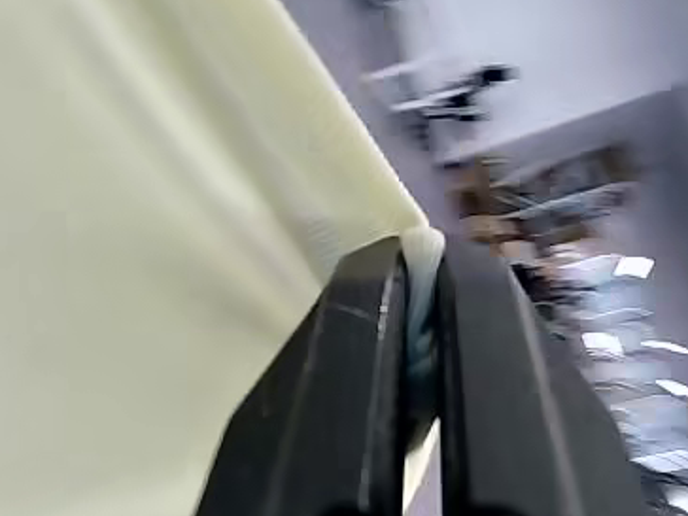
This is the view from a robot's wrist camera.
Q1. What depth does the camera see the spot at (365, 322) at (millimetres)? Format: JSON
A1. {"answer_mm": 70}

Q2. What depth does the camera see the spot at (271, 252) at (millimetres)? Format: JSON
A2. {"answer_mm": 108}

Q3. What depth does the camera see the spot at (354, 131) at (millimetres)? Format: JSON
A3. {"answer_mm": 102}

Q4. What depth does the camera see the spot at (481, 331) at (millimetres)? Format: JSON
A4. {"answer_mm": 67}

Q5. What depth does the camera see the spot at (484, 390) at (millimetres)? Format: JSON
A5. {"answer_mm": 61}

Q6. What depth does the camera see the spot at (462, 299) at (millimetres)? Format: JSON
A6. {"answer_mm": 71}

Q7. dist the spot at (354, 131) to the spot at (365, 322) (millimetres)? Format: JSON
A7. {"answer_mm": 44}

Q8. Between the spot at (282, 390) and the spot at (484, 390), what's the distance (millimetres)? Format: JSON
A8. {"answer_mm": 22}

